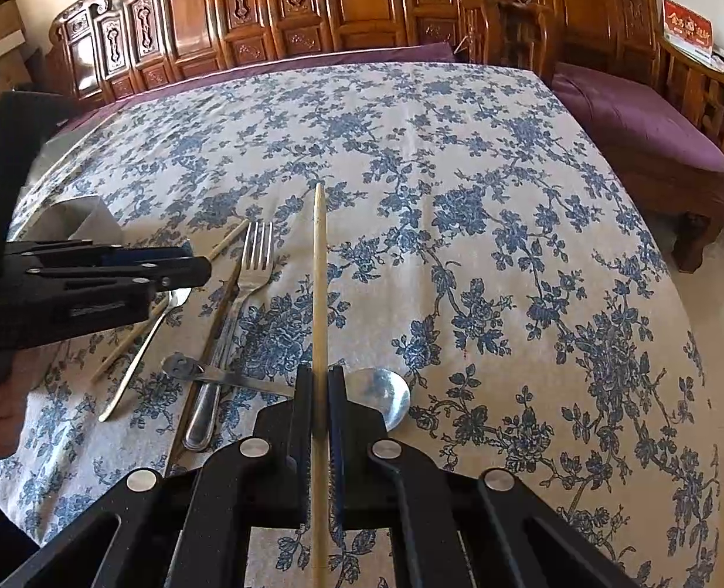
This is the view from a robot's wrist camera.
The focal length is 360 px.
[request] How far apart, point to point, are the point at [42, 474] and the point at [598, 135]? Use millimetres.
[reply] 1026
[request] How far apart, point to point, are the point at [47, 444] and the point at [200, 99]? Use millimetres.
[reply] 651
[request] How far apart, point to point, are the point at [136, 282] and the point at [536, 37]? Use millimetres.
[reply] 911
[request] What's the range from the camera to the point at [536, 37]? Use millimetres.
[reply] 608
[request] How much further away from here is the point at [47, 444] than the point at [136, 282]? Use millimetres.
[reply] 49
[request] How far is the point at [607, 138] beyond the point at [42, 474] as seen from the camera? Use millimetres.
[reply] 462
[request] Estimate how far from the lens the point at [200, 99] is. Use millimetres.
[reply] 584
